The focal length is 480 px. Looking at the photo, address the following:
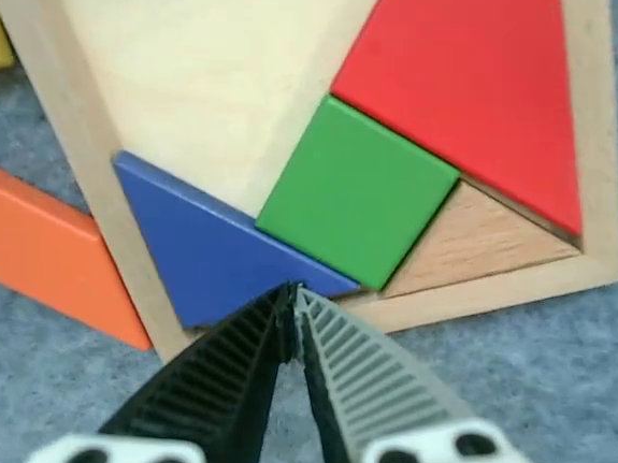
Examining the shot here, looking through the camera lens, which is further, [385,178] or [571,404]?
[571,404]

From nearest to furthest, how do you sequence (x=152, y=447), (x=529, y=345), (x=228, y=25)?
(x=152, y=447) < (x=228, y=25) < (x=529, y=345)

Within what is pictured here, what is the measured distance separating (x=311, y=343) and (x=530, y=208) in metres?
0.060

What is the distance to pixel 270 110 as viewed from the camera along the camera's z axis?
115mm

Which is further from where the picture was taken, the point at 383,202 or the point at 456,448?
the point at 383,202

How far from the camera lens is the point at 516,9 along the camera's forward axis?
98 millimetres

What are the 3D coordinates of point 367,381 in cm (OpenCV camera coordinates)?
(1.1, 2.9, 9.2)

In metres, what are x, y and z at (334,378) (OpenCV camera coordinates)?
(0.005, 0.028, 0.094)

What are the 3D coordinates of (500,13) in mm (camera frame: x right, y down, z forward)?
(39, -44, 98)

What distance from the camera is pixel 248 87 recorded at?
4.45 inches

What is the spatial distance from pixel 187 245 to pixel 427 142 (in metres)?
0.062

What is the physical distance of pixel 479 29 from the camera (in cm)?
9.9

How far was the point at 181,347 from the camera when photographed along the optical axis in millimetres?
131

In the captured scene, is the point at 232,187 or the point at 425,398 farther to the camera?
the point at 232,187

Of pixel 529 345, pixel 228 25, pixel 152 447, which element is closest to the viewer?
pixel 152 447

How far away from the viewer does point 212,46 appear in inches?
4.34

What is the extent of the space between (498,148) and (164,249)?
0.268 feet

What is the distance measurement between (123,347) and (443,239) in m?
0.095

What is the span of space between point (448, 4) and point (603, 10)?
0.032m

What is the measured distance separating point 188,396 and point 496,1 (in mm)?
98

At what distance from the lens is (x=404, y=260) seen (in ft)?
0.392

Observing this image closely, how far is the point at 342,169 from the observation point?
0.111 meters

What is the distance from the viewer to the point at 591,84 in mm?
103
